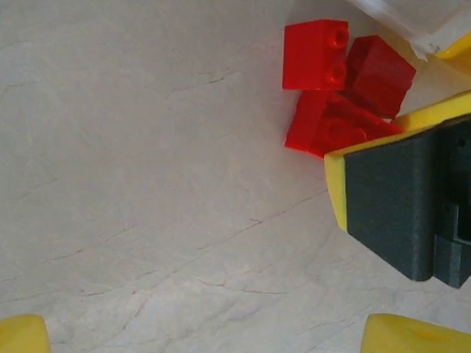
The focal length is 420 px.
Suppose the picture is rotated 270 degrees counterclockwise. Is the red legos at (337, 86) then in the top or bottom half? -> bottom
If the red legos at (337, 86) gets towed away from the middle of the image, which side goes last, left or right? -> left
